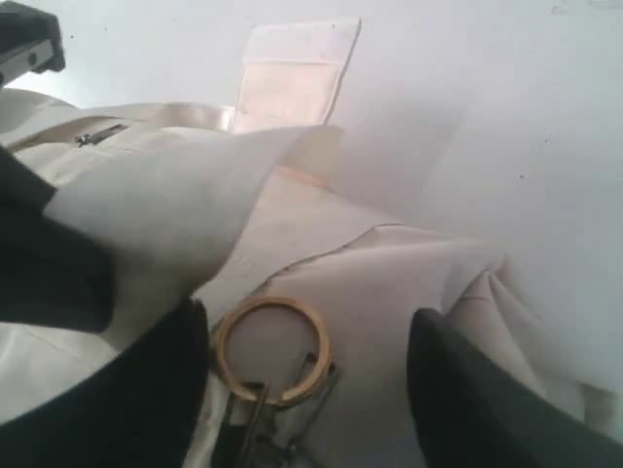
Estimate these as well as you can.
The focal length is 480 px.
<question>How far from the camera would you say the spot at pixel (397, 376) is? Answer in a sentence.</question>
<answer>The z-distance from the camera to the spot at pixel (397, 376) is 15.4 centimetres.</answer>
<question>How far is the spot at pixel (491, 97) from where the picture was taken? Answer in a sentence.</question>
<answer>Relative to the camera, the spot at pixel (491, 97) sits at a depth of 30.0 centimetres.</answer>
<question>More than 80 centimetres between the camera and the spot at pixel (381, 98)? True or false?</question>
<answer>False.</answer>
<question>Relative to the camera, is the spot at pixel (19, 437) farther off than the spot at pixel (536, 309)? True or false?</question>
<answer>False.</answer>
